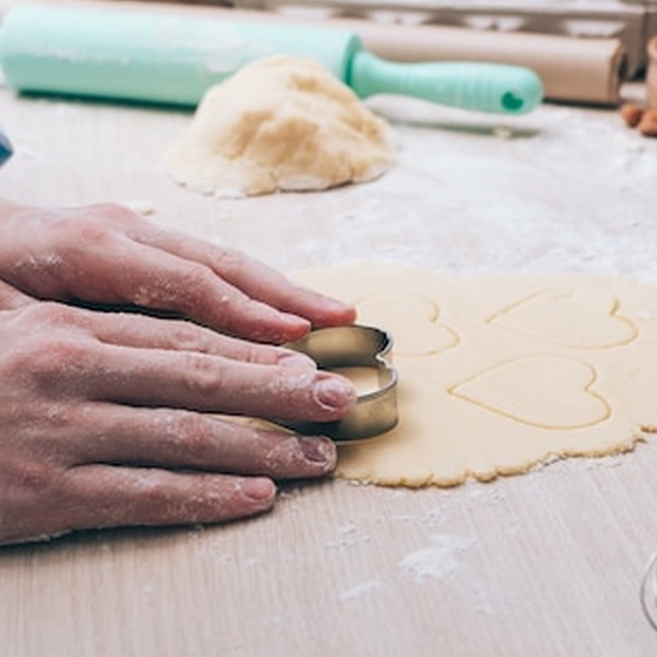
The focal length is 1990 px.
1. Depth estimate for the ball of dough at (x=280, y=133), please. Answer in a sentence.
In this image, the depth of the ball of dough at (x=280, y=133) is roughly 99.0 cm.
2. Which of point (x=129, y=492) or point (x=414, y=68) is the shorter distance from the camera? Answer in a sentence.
Between point (x=129, y=492) and point (x=414, y=68), the one closer to the camera is point (x=129, y=492).
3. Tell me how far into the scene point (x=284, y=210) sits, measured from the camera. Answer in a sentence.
The distance from the camera to point (x=284, y=210) is 97.4 cm.
